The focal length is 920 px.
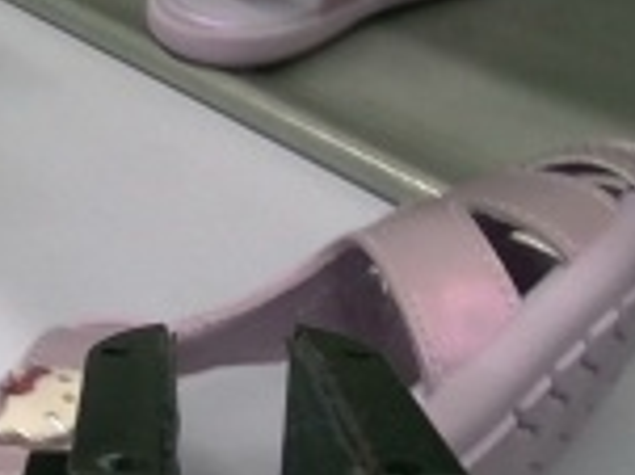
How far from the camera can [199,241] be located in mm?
246

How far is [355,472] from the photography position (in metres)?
0.072

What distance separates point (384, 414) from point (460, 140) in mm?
207

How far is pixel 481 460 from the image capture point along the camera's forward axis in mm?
121

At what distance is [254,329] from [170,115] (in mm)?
144

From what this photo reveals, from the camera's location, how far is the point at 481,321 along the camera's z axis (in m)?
0.132

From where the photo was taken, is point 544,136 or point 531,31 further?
point 531,31

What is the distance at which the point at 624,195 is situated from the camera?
0.152m

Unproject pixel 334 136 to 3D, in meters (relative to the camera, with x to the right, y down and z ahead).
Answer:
(0.003, -0.028, 0.273)

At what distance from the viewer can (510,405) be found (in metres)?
0.128

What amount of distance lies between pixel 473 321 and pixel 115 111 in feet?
0.629

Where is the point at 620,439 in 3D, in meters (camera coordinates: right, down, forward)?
(0.062, 0.043, 0.203)

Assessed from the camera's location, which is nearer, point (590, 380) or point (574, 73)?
point (590, 380)

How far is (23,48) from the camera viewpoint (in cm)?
32.7

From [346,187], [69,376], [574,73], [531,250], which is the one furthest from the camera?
[574,73]

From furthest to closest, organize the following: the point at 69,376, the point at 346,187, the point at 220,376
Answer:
the point at 346,187, the point at 220,376, the point at 69,376

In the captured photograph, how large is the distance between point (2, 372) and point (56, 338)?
8.6 centimetres

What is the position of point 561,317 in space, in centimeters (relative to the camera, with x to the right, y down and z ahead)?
(3.2, 1.1, 13.3)

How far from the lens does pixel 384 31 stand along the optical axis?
33.1 centimetres

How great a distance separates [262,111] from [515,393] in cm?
17.2

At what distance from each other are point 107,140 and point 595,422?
161mm

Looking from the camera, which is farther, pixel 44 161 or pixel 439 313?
pixel 44 161

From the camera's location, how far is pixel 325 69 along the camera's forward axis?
312mm
